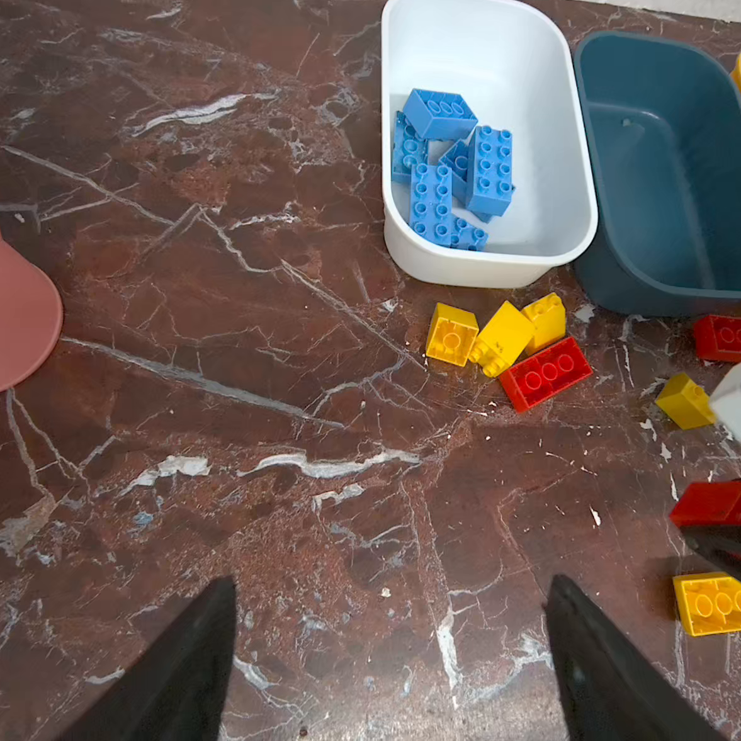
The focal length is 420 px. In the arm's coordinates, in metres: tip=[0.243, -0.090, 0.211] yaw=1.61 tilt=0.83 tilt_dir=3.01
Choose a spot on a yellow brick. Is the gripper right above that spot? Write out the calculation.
Yellow brick: at (453, 325)
Where the gripper would land: (336, 550)
Offset right in the picture ≈ 0.081 m
Offset up in the picture ≈ 0.146 m
Picture right, in the arm's axes = (cos(yaw), sin(yaw)) = (cos(1.61), sin(1.61)) = (-0.039, 0.999)
Picture up, in the arm's axes = (-sin(yaw), cos(yaw)) = (-0.999, -0.039)
Move = offset right × picture right + offset up × picture up = 0.081 × (-0.039, 0.999) + 0.146 × (-0.999, -0.039) = (-0.149, 0.075) m
New position = tip + move = (0.243, -0.090) + (-0.149, 0.075) = (0.094, -0.015) m
Length of the move = √((-0.149)² + 0.075²) = 0.167 m
Lined up (within 0.02 m)? 0.167 ≥ 0.02, so no
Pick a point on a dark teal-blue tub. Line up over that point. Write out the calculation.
Dark teal-blue tub: at (689, 248)
Where the gripper would land: (336, 550)
Offset right in the picture ≈ 0.325 m
Offset up in the picture ≈ 0.244 m
Picture right, in the arm's axes = (cos(yaw), sin(yaw)) = (cos(1.61), sin(1.61)) = (-0.039, 0.999)
Picture up, in the arm's axes = (-sin(yaw), cos(yaw)) = (-0.999, -0.039)
Move = offset right × picture right + offset up × picture up = 0.325 × (-0.039, 0.999) + 0.244 × (-0.999, -0.039) = (-0.256, 0.315) m
New position = tip + move = (0.243, -0.090) + (-0.256, 0.315) = (-0.013, 0.225) m
Length of the move = √((-0.256)² + 0.315²) = 0.406 m
Already lined up (within 0.02 m)? 0.406 ≥ 0.02, so no
